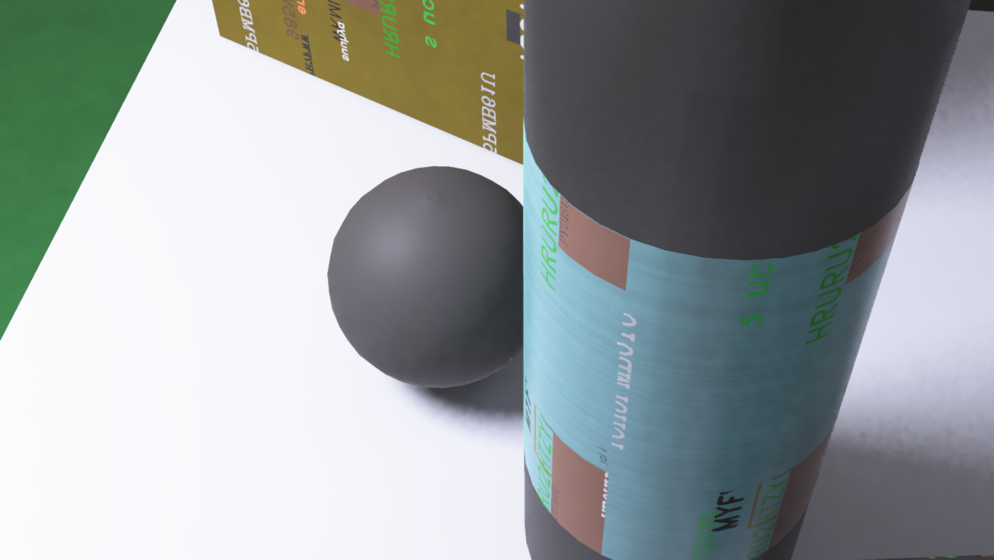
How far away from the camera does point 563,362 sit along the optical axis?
0.254m

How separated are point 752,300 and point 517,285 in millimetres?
132

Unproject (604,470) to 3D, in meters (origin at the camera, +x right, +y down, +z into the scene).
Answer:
(0.024, 0.042, 0.269)

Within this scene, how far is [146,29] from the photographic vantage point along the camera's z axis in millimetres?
1639

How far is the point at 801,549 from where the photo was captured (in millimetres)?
340

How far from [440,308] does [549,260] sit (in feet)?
0.330

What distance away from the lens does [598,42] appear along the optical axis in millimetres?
190

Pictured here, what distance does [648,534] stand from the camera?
280 mm

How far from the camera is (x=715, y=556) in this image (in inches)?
11.25

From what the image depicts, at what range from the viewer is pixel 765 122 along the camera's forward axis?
187mm

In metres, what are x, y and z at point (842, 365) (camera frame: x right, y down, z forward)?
(0.071, 0.018, 0.250)

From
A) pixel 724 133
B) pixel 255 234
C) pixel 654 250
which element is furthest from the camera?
pixel 255 234

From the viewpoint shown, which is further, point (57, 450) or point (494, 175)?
point (494, 175)

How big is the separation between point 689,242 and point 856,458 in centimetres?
17.8

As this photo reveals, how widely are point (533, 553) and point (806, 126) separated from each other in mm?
180

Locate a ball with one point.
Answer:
[432, 276]

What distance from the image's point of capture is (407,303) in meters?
0.335

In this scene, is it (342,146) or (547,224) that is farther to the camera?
(342,146)
